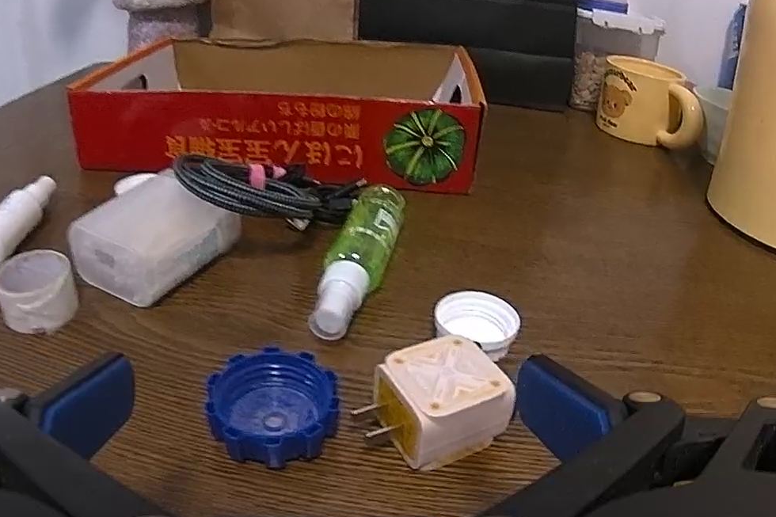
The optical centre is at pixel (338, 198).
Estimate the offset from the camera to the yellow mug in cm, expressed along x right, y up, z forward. (32.5, 11.6, 54.1)
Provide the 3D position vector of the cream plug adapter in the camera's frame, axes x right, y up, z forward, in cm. (4.2, -6.5, 20.4)
